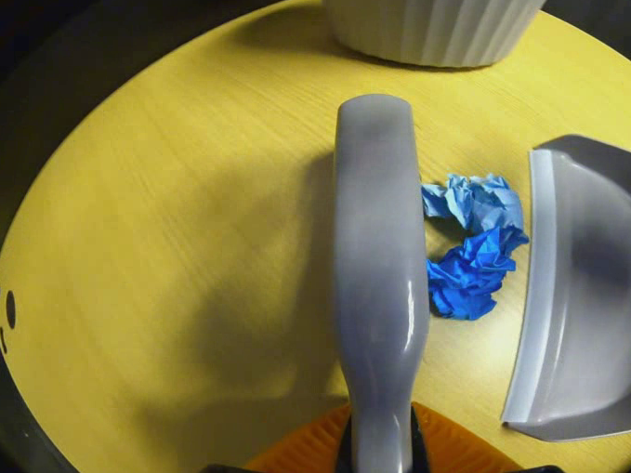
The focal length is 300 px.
Find the distance between the grey broom at (378,247) and the camera. Give it in inches. Roughly is fine.
Answer:
4 inches
If I'm looking through this camera, how far away is the surface at (216,281) (inches)? Roughly is fine.
Answer:
7 inches
Could you estimate how far the grey dustpan at (608,295) is from the camera (inches)? Roughly is fine.
Answer:
5 inches
Assess if the surface at (369,307) is at a larger distance from the camera than the surface at (596,196). Reply YES or NO.
Answer:
NO
Is it the surface at (298,297) or the yellow desktop at (181,210) that's closer to the camera?
Answer:
The surface at (298,297)
how far apart the grey dustpan at (608,295) and the surface at (295,334)
Give it in inches. Roughly is fine.
Answer:
8 inches
What's the depth to the surface at (506,111) (inches)? Roughly is fine.
Answer:
7 inches
